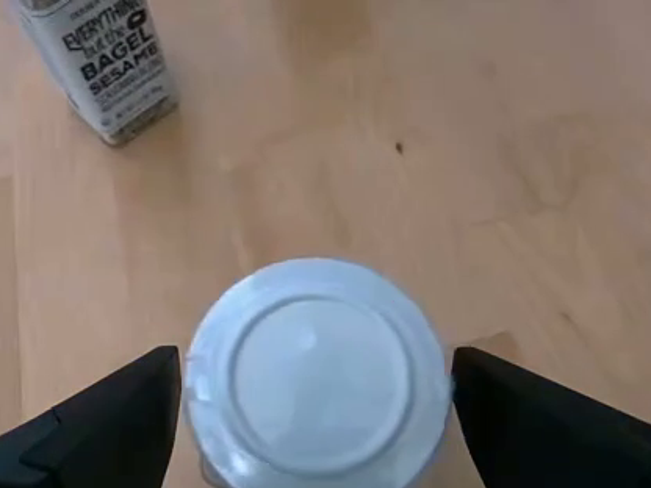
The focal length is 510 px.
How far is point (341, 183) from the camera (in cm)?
22.1
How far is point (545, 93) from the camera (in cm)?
23.3
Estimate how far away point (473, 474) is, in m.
0.173
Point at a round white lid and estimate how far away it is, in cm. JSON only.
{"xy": [320, 382], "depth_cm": 8.2}
